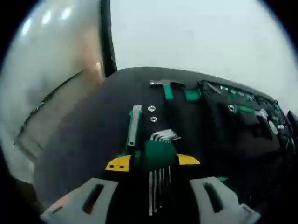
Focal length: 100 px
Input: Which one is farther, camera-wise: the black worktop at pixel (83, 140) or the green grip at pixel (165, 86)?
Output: The green grip
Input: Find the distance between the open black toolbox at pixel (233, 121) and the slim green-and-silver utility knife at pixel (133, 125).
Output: 192 mm
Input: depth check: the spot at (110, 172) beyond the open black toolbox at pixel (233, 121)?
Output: No
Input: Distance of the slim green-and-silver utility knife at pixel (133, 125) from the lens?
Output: 176 mm
